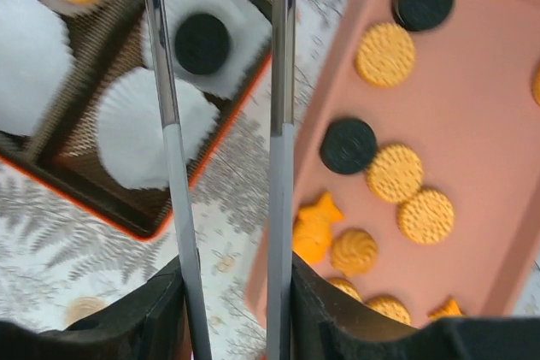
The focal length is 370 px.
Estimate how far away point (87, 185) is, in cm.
29.0
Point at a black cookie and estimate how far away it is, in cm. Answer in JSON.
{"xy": [349, 149], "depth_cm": 29.5}
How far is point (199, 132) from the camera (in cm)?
29.1
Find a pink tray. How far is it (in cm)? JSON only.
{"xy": [499, 149], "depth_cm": 32.3}
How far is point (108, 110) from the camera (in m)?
0.29
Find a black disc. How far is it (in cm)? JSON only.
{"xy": [421, 20], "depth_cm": 28.3}
